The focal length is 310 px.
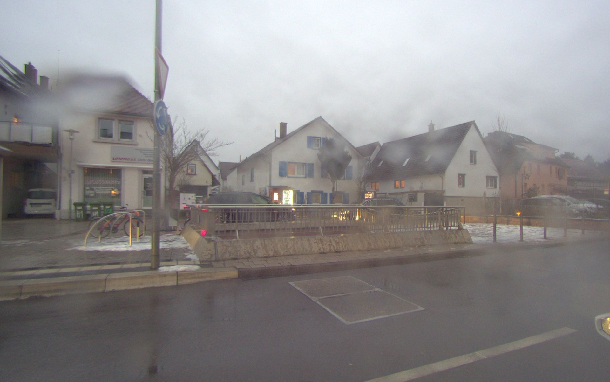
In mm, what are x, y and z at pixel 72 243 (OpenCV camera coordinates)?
(-6013, 1225, 8028)

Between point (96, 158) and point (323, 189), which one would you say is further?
point (323, 189)

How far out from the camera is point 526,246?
363 inches

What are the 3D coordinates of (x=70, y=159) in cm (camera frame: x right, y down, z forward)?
(-1378, -192, 1819)

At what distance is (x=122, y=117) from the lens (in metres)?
19.5

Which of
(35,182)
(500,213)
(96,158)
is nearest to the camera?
(500,213)

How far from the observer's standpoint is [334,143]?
953 inches

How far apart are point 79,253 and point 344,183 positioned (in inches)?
871

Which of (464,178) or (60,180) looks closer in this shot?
(60,180)

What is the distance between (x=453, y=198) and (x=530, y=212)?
15.1m

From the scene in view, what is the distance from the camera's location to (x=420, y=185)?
1313 inches

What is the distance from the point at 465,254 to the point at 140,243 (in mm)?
8329

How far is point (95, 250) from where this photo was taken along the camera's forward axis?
732cm

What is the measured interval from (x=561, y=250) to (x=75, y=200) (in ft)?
73.8

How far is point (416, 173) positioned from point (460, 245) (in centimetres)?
2729

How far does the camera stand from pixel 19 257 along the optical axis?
6.13 m

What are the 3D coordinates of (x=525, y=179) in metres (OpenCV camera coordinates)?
(29.29, -1.81, 42.08)

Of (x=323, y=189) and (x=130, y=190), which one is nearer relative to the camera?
(x=130, y=190)

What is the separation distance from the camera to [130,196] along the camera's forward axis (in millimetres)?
19615

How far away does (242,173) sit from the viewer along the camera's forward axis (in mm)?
32830

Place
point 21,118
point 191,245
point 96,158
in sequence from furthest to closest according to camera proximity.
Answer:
point 21,118, point 96,158, point 191,245

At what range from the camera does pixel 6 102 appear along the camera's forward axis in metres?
18.4

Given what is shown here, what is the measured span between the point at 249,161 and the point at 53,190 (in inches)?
607
